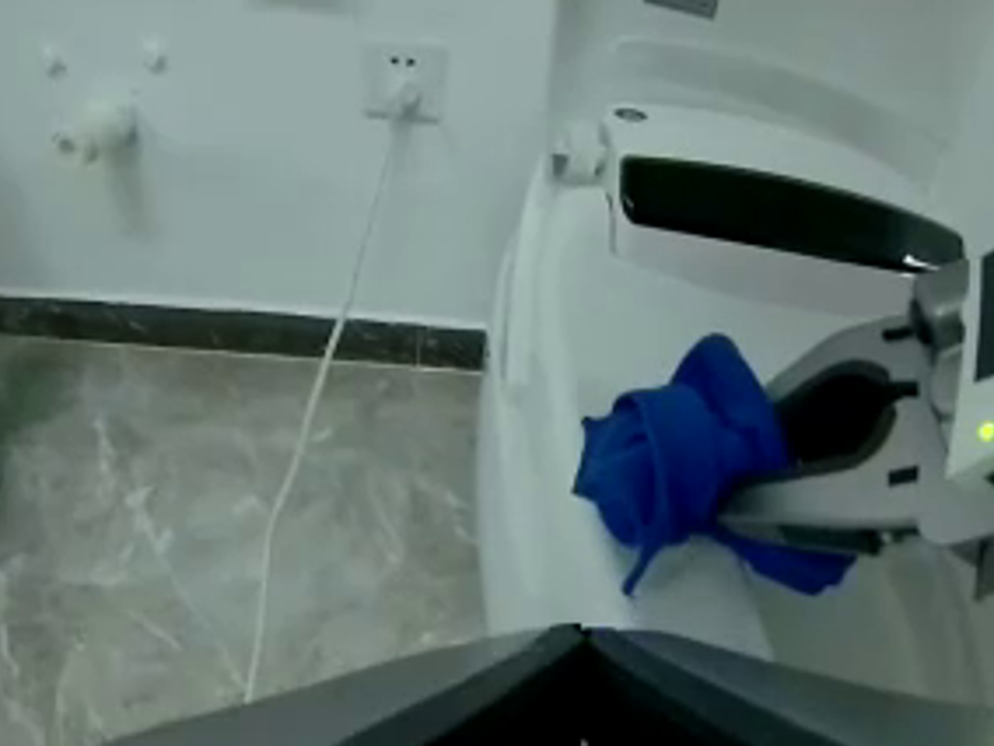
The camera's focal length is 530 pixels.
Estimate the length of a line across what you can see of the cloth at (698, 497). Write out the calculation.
True span ≈ 8.1 cm
Endpoints: (613, 540), (785, 454)
Span in the image = sqrt((785 - 613)^2 + (540 - 454)^2) = 192 px
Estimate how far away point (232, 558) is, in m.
0.555
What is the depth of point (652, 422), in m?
0.205
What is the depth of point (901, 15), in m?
0.306
